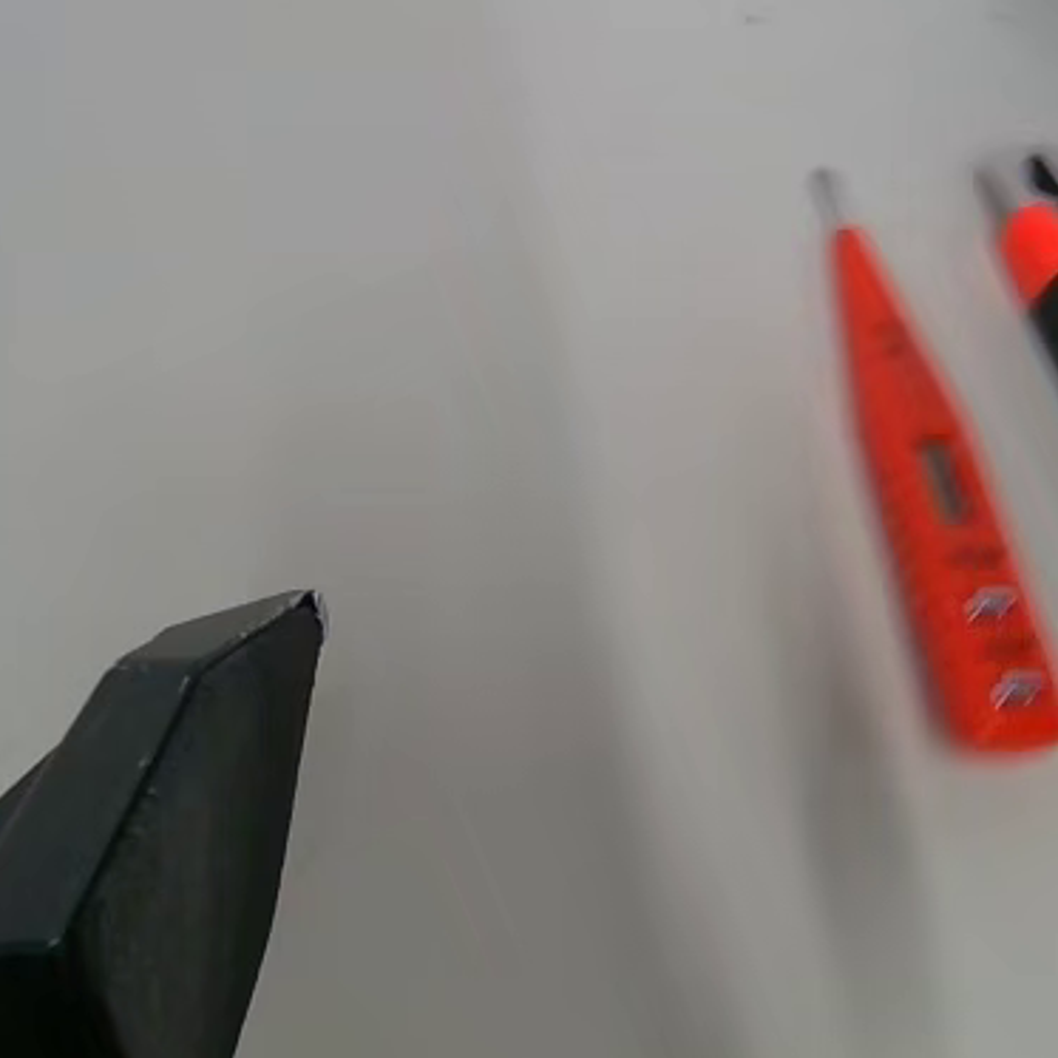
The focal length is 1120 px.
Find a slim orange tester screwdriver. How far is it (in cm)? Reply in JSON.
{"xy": [1002, 704], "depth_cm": 16.5}
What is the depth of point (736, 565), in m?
0.17
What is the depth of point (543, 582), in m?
0.17
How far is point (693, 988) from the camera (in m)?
0.14
